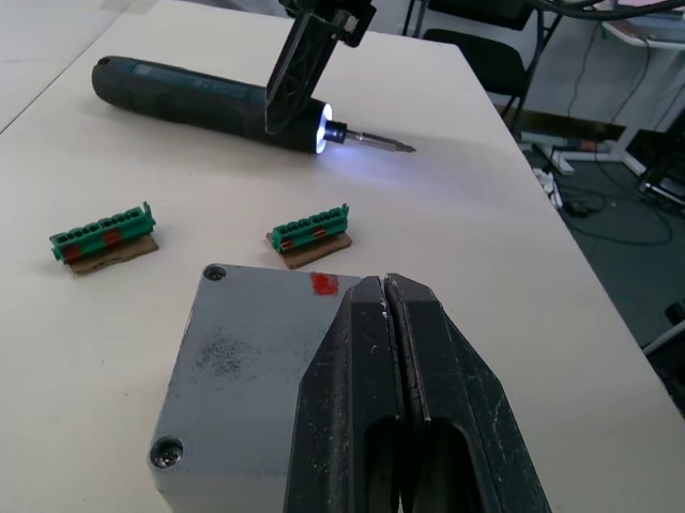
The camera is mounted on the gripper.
<question>Estimate the distance from the camera to the spot at (225,127). I need it in cm. No need to be exact. Number only.</question>
<answer>29</answer>
<question>Answer this for the image: the spot at (316,295) closer to the camera than the spot at (442,51)? (Y/N)</question>
<answer>Y</answer>
<question>Compared with the spot at (319,227), is the spot at (497,155) farther from the camera? (Y/N)</question>
<answer>Y</answer>
<question>At what distance from the camera does the spot at (620,335) appear in cm? No need to be exact. Number only.</question>
<answer>22</answer>
<question>Is the gap between the camera and the spot at (376,290) smaller than 4cm? (Y/N)</question>
<answer>N</answer>
<question>Determine the distance from the spot at (497,155) to the spot at (225,127). I need it in cm. No need to be exact. Number only.</question>
<answer>21</answer>
<question>Distance of the spot at (442,51) relative to the spot at (620,335) in cm? No need to be exact. Number only.</question>
<answer>39</answer>
